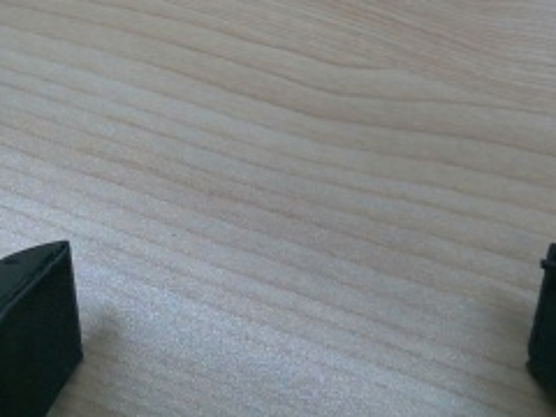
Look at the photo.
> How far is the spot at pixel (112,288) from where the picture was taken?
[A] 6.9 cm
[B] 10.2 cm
B
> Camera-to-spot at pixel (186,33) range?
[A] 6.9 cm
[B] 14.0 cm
B
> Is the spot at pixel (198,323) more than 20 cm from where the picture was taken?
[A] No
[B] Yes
A
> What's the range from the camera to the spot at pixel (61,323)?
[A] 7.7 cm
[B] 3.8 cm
A
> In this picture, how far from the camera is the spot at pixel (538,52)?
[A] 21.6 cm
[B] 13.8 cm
B
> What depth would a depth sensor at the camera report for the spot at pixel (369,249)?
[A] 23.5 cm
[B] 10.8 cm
B
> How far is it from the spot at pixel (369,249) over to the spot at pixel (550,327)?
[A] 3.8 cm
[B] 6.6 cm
A
